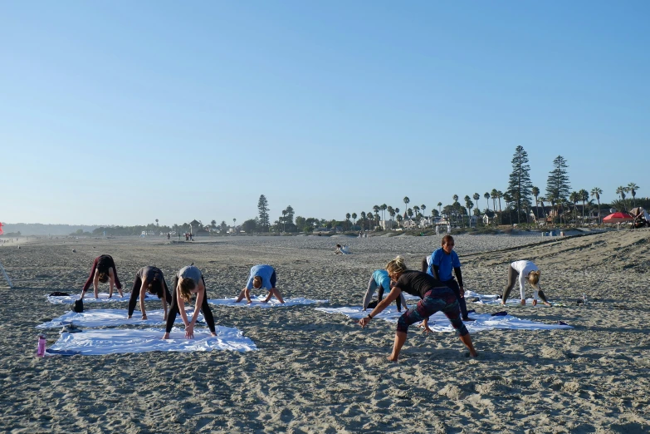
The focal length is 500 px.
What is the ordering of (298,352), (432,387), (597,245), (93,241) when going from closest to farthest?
1. (432,387)
2. (298,352)
3. (597,245)
4. (93,241)

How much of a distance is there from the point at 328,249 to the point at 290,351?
121 ft

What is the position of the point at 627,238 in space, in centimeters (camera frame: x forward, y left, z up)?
(2186, -1315, -92)

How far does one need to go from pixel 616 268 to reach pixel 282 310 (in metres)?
14.0

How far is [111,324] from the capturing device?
344 inches

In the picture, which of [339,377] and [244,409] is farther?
[339,377]

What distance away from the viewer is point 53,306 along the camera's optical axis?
1086 cm

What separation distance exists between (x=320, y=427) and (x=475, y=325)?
5013 mm

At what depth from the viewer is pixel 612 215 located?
37281 millimetres

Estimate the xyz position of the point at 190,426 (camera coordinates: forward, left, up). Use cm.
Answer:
(424, 114, -177)

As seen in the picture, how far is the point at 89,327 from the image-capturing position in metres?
8.50

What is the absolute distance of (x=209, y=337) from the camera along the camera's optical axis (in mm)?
7602

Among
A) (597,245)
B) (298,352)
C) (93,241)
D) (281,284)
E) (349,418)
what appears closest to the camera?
(349,418)

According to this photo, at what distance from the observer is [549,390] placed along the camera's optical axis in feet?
16.8

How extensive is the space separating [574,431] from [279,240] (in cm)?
7290

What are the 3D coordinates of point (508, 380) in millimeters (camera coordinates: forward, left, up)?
(5445, -1989, -1768)

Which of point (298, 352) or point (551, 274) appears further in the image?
point (551, 274)

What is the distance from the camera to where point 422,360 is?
20.8 feet

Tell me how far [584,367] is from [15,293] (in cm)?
1301

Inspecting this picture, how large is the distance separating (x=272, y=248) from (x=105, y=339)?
40.1 metres

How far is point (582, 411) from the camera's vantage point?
4.54m

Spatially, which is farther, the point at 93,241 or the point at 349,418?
the point at 93,241

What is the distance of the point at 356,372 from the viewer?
583 cm
